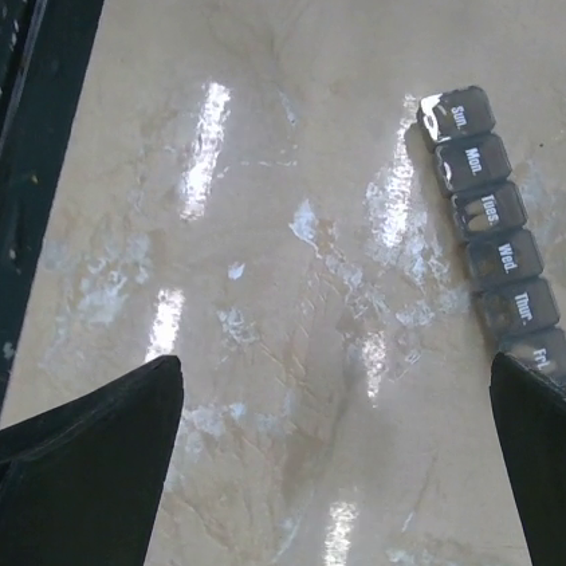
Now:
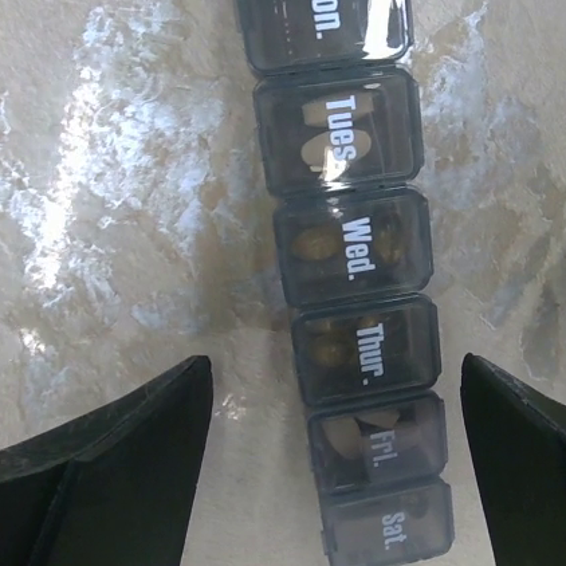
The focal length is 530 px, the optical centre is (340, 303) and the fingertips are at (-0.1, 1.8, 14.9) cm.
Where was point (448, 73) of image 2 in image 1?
[524, 185]
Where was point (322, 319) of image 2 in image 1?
[495, 294]
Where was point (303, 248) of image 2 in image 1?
[482, 262]
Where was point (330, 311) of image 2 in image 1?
[499, 289]
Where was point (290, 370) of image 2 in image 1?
[478, 339]
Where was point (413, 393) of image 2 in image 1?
[549, 328]
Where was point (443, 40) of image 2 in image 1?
[518, 172]
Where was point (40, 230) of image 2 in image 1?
[351, 280]
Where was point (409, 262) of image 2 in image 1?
[532, 262]
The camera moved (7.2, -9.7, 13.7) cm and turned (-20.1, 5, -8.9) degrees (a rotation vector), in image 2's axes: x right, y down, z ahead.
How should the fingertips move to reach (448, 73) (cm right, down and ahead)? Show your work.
Match in image 1: (524, 185)
Lens distortion: small
Without the rotation = (524, 185) rotated by (20.1, -5, 8.9) degrees = (529, 4)
Disparity in x = 529 − 448 = 81 px
Pixels from centre = 529 − 340 = 189 px
Depth = (focal length × move right − pixels from centre × move ahead) ÷ disparity = (530 × 7.2 − 189 × 13.7) ÷ 81 = (3816 − 2589.3) ÷ 81 = 1226.7 ÷ 81 = 15.1 cm
Right of the camera = (x − centre x) × depth ÷ focal length = (448 − 340) × 15.1 ÷ 530 = 3.1 cm
Down from the camera = (y − centre y) × depth ÷ focal length = (73 − 303) × 15.1 ÷ 530 = -6.6 cm
From the fingertips = (right, down, depth) − fingertips = (3.1, -6.6, 15.1) − (-0.1, 1.8, 14.9) = (3.2, -8.4, 0.2) cm
Would the fingertips close on that exact spot? no
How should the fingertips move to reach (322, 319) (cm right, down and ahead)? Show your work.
Match in image 1: (495, 294)
Lens distortion: small
Without the rotation = (495, 294) rotated by (20.1, -5, 8.9) degrees = (468, 124)
Disparity in y = 124 − 319 = -195 px
Pixels from centre = 124 − 303 = -179 px
Depth = (focal length × move down − pixels from centre × move ahead) ÷ disparity = (530 × (-9.7) − (-179) × 13.7) ÷ (-195) = (-5141 − (-2452.3)) ÷ (-195) = -2688.7 ÷ (-195) = 13.8 cm
Right of the camera = (x − centre x) × depth ÷ focal length = (322 − 340) × 13.8 ÷ 530 = -0.5 cm
Down from the camera = (y − centre y) × depth ÷ focal length = (319 − 303) × 13.8 ÷ 530 = 0.4 cm
From the fingertips = (right, down, depth) − fingertips = (-0.5, 0.4, 13.8) − (-0.1, 1.8, 14.9) = (-0.4, -1.4, -1.1) cm
Would the fingertips close on that exact spot? maybe
